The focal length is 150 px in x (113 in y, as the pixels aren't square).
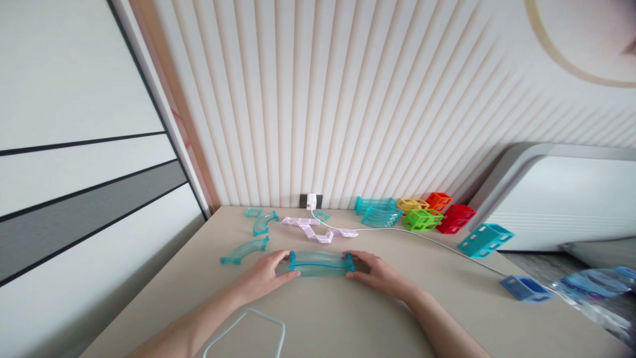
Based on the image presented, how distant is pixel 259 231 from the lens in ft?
1.576

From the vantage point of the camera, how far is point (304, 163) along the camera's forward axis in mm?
515

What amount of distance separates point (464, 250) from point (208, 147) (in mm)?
908

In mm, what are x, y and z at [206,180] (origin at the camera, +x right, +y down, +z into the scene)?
(-389, 31, 558)

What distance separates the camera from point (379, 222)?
573 mm

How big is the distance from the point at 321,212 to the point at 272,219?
0.185m

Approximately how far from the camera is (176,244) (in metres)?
0.439

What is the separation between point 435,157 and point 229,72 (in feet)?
2.164

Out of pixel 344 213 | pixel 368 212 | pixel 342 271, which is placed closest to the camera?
pixel 342 271

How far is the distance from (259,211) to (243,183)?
0.497 feet

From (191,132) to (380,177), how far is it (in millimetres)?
629

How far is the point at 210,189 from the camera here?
1.917 feet

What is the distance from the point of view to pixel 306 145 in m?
0.476

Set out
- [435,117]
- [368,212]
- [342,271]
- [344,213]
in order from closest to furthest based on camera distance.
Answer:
[342,271] < [435,117] < [368,212] < [344,213]

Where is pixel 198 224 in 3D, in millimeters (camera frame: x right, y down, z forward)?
(-402, 233, 538)

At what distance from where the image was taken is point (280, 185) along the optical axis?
57.2cm

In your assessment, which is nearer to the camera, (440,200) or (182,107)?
(182,107)

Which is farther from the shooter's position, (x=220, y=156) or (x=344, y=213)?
(x=344, y=213)

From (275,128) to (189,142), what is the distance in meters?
0.273

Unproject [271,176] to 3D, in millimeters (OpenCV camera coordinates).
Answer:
(-150, 9, 547)

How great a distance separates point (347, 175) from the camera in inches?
21.60

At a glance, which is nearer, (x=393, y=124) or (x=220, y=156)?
(x=393, y=124)

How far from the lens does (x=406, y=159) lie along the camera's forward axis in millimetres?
510
